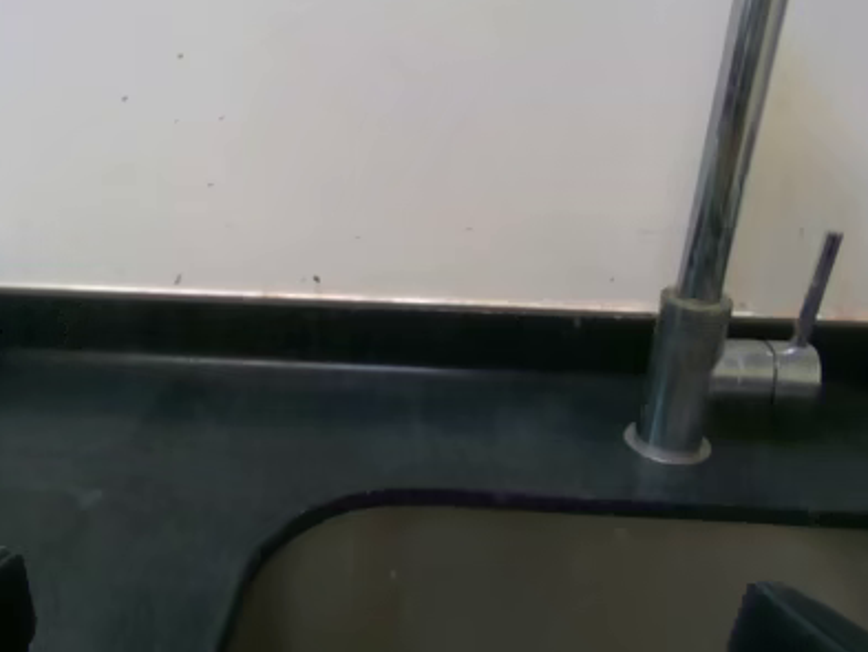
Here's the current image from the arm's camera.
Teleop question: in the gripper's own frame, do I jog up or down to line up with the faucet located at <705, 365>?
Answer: down
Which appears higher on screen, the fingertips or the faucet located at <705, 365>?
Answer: the faucet located at <705, 365>
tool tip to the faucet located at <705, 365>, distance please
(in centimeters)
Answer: 34.3 cm
